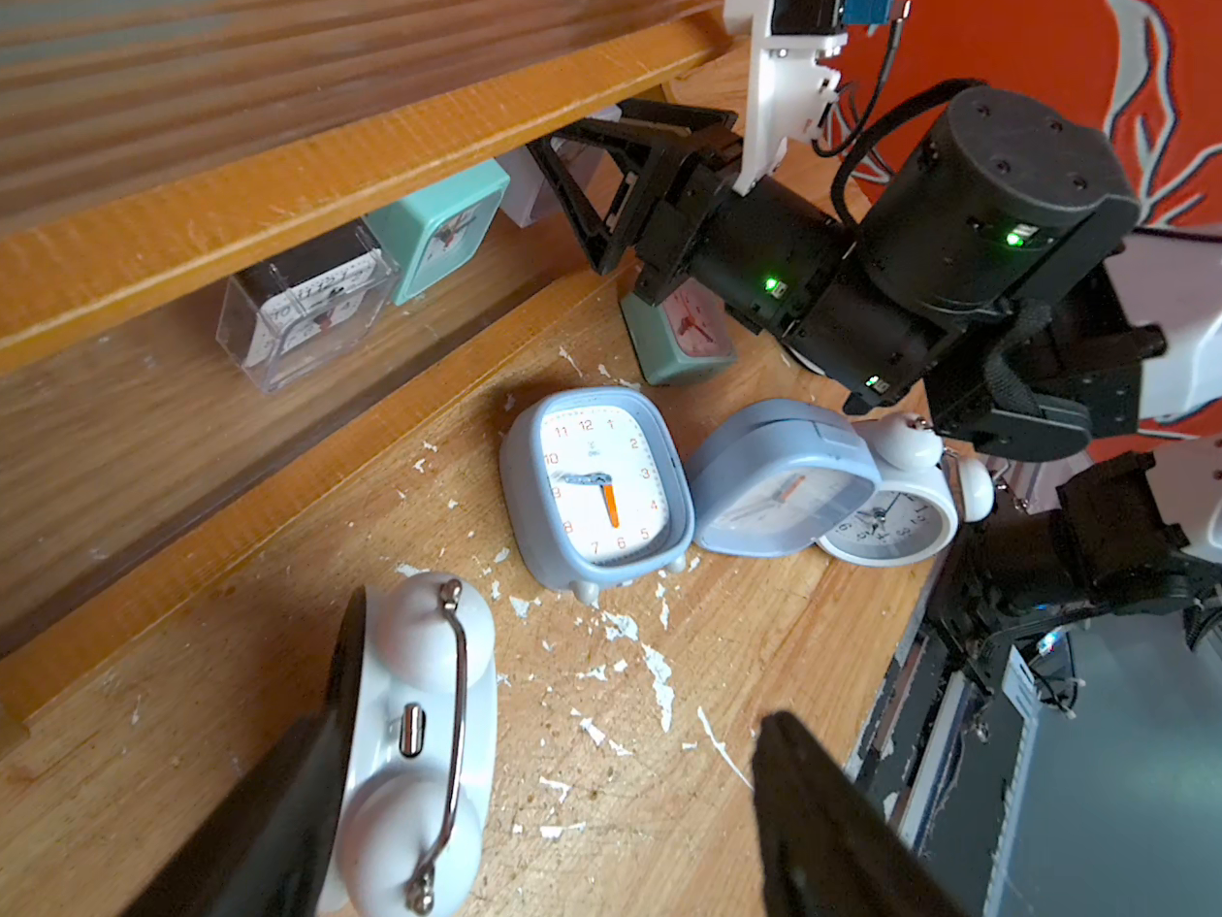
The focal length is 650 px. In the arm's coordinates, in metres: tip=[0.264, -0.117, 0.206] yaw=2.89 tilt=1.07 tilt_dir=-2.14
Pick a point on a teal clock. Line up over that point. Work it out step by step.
Teal clock: at (678, 332)
Going straight down, the gripper lands at: (284, 760)
Gap right in the image ≈ 0.191 m
Gap up in the image ≈ 0.218 m
Image right, in the arm's axes = (cos(yaw), sin(yaw)) = (cos(2.89), sin(2.89)) = (-0.969, 0.249)
Image up, in the arm's axes = (-sin(yaw), cos(yaw)) = (-0.249, -0.969)
Move = gap right × image right + gap up × image up = 0.191 × (-0.969, 0.249) + 0.218 × (-0.249, -0.969) = (-0.239, -0.164) m
Goal = tip + move = (0.264, -0.117) + (-0.239, -0.164) = (0.025, -0.281) m
Distance to move = √((-0.239)² + (-0.164)²) = 0.290 m
Lined up before moving (within 0.02 m)? 0.290 ≥ 0.02, so no
